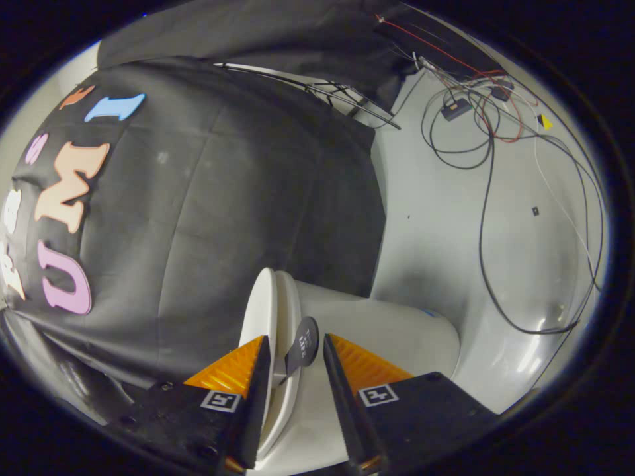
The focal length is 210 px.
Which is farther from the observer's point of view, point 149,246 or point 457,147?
point 149,246

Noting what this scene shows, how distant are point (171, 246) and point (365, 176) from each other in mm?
655

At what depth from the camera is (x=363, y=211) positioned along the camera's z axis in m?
0.656

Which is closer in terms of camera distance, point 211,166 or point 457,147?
point 457,147

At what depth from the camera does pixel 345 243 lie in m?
0.643

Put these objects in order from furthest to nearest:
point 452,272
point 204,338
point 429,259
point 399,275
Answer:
point 204,338 > point 399,275 > point 429,259 > point 452,272

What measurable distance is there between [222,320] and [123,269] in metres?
0.391

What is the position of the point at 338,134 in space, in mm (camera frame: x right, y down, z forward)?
(80, -409, 652)

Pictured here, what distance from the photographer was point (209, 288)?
1.807ft

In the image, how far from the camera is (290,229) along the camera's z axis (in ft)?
1.961

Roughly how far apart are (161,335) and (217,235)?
18.54 inches

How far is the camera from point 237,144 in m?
0.532

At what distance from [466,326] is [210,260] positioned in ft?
2.062

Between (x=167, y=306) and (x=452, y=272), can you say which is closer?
(x=452, y=272)

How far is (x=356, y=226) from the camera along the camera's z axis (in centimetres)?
65.0

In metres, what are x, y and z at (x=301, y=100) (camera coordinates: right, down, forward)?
(-0.043, -0.567, 0.605)

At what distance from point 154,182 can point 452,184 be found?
2.549 ft

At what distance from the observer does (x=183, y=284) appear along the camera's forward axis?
526mm

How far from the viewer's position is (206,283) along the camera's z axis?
547 mm

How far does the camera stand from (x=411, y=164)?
1.728 ft

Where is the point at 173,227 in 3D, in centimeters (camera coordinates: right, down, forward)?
(-40.6, -3.6, 50.5)

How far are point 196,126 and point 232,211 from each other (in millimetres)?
348

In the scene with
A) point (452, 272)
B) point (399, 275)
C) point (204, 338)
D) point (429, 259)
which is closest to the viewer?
point (452, 272)
